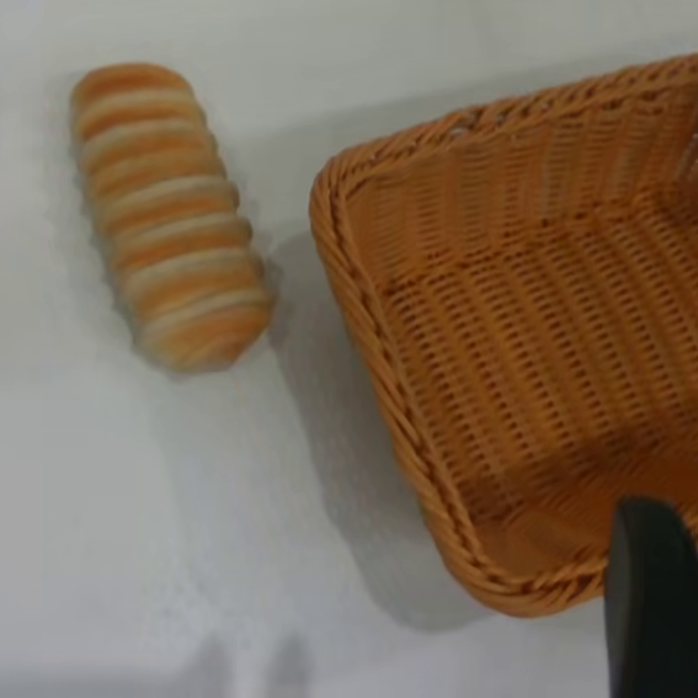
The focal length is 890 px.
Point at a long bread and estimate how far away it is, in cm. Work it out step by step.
Location: (169, 231)
Edge pixels: (117, 65), (218, 367)
Size in the image = sqrt((218 - 117)**2 + (367 - 65)**2) = 318 px
Physical size ~ 14.4 cm
Depth = focal length * physical size / size in the image = 890 * 14.4 / 318 = 40.3 cm
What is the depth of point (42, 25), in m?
0.438
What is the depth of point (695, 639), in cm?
9.0
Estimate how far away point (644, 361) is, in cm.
47.1
